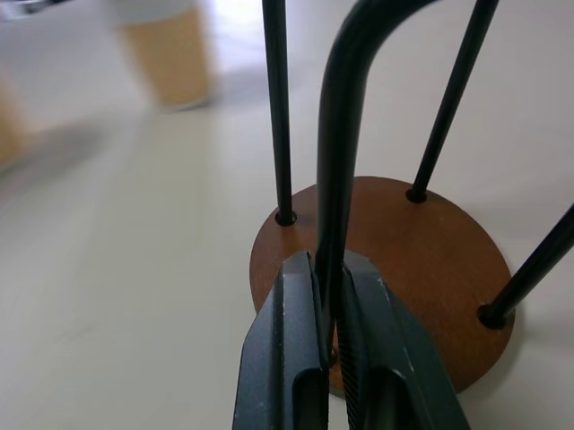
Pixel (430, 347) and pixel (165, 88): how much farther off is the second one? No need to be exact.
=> About 8in
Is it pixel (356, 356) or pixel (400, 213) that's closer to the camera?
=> Pixel (356, 356)
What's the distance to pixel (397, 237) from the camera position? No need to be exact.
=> About 6in
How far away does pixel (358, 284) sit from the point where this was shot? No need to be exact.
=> About 3in
